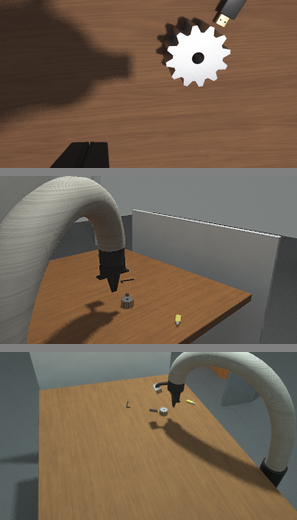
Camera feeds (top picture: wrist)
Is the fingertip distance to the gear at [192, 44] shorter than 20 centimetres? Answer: yes
